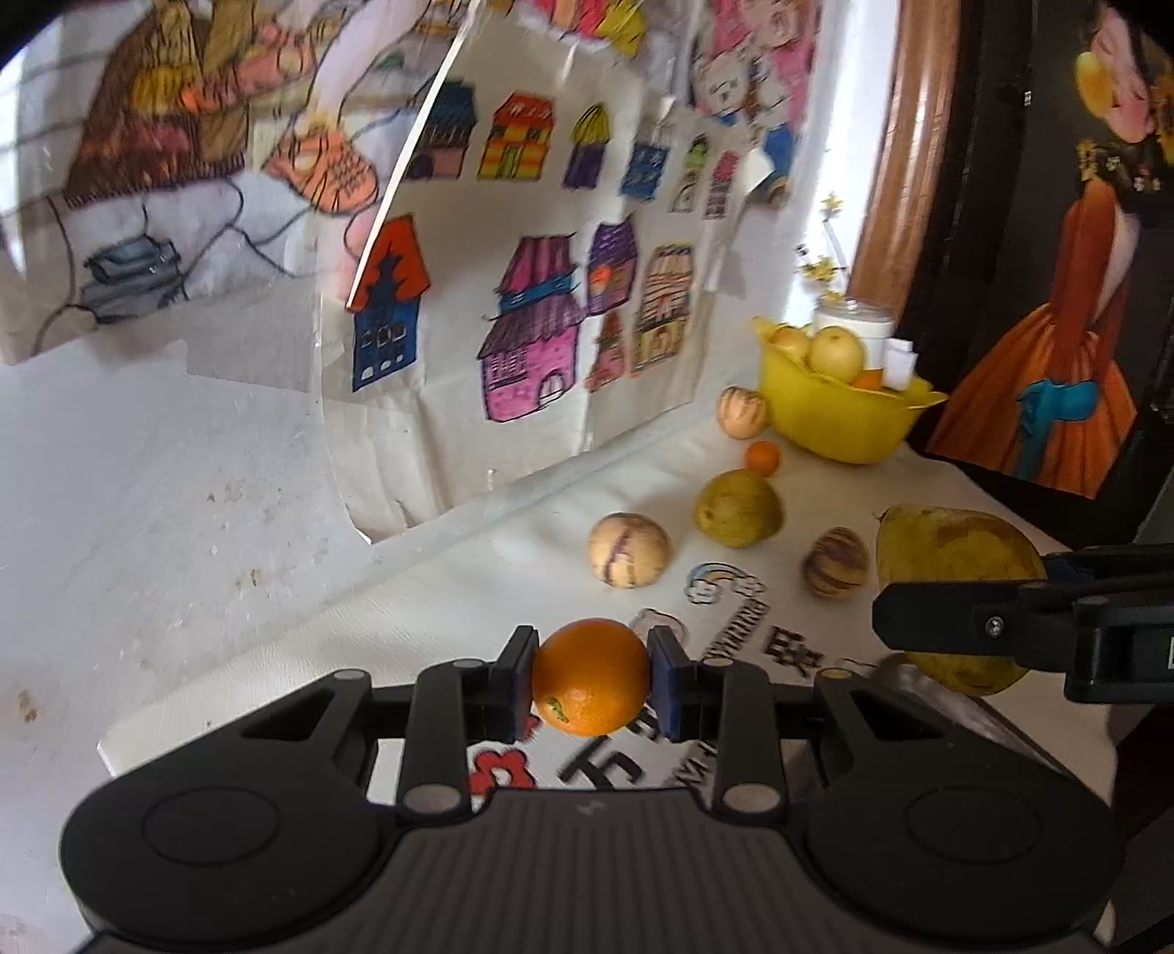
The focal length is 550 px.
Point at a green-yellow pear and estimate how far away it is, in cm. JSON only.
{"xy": [738, 507], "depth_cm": 35.5}
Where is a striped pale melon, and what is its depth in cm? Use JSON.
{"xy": [629, 550], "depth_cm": 31.4}
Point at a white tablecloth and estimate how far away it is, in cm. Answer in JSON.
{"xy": [456, 588], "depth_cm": 30.6}
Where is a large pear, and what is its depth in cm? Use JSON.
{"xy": [954, 558], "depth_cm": 12.8}
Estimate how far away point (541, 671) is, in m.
0.132
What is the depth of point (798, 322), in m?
0.605
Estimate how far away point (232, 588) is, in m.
0.225
